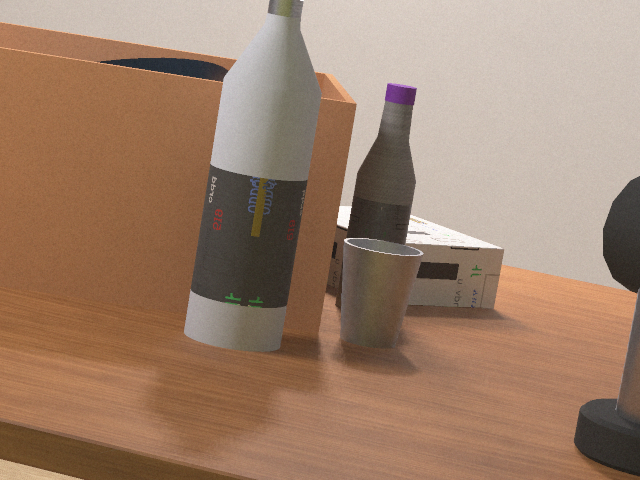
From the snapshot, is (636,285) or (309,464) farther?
(636,285)

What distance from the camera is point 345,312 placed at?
2.06 metres

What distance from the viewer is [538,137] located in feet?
18.25

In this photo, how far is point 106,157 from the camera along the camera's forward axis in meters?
2.04

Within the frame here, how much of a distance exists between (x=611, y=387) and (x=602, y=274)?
3.58m

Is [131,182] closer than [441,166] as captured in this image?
Yes

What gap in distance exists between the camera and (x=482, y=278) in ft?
7.71

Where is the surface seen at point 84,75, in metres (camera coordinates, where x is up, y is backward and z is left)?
(0.151, -2.023, 0.217)

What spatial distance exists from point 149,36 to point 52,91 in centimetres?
357.4

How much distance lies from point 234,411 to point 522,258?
12.925 ft

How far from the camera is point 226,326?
1.94 m

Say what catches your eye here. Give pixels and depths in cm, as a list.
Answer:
- bottle (256, 189): 192.0 cm

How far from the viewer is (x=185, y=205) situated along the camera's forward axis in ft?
6.73

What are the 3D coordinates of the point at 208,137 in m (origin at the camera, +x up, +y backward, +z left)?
(0.095, -2.041, 0.103)

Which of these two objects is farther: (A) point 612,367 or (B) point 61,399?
(A) point 612,367

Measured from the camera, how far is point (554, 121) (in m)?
5.56

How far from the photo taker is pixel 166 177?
204.4cm

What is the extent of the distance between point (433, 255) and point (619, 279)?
21.20 inches
